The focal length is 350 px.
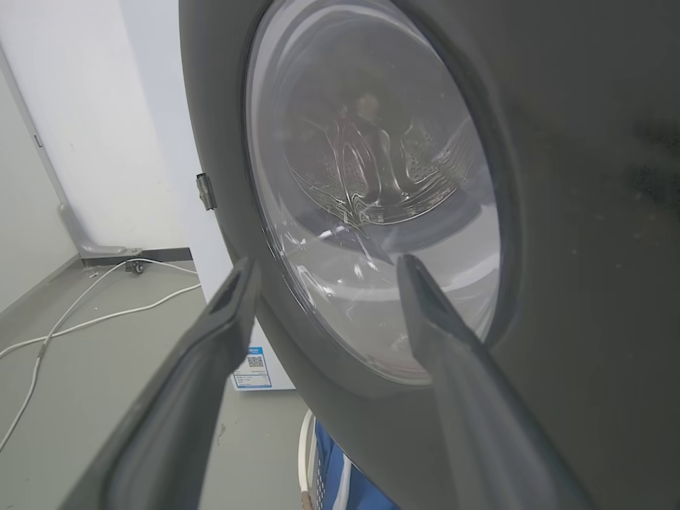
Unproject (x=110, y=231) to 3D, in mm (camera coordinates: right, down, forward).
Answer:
(-791, -79, 1168)

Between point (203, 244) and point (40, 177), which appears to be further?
point (40, 177)

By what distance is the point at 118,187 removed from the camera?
1083 mm

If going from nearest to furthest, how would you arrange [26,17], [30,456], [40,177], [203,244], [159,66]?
[159,66] → [203,244] → [30,456] → [26,17] → [40,177]

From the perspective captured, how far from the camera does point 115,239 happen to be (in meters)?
1.182

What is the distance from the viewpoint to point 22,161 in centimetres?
95.5

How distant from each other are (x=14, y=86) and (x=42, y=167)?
23.7 centimetres

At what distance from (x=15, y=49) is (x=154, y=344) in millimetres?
895

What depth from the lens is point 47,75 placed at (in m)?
0.910

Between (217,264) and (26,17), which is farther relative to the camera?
(26,17)

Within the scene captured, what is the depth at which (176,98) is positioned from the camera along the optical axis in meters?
0.408

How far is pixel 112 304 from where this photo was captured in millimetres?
1032

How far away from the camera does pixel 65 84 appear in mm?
923

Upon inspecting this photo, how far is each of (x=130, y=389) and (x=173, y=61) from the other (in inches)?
26.77

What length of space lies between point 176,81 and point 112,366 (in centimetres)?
72.5

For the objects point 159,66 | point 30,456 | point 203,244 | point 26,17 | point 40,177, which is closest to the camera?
point 159,66

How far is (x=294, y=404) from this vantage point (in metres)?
0.673

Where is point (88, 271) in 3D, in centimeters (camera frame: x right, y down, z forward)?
(-90.0, 6.0, 121.4)

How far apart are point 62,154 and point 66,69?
0.843 feet

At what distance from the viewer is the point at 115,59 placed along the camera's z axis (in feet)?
2.919

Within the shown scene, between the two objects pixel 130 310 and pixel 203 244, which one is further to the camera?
pixel 130 310

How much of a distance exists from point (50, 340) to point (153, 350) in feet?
1.077

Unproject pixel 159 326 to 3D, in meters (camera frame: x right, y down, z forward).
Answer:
(-0.490, 0.193, 0.933)
